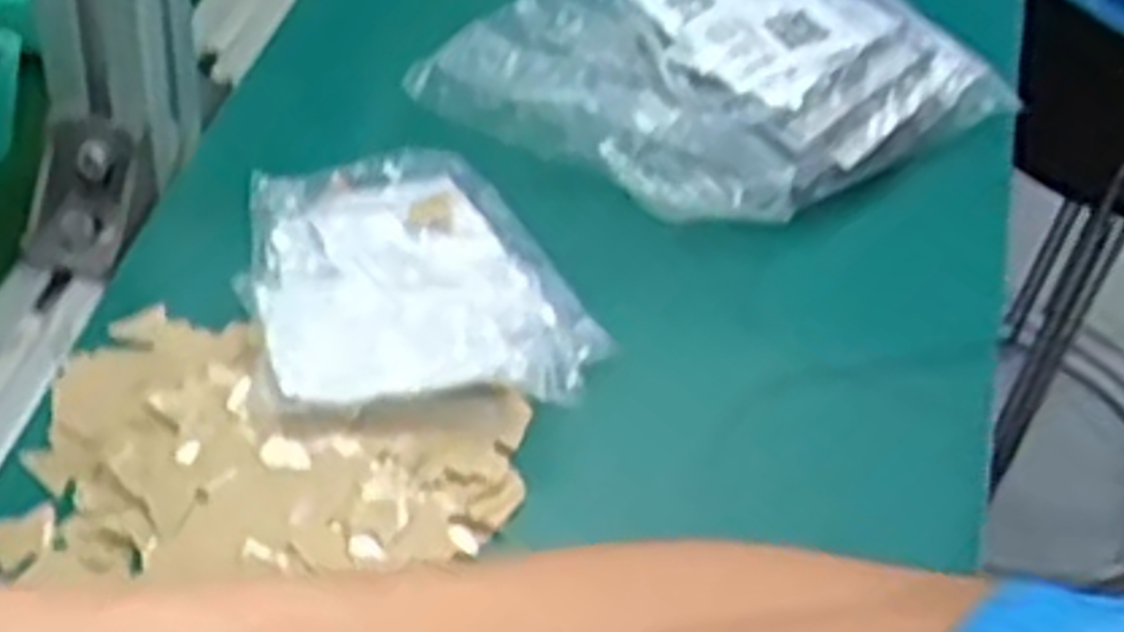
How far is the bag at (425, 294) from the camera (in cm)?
54.7
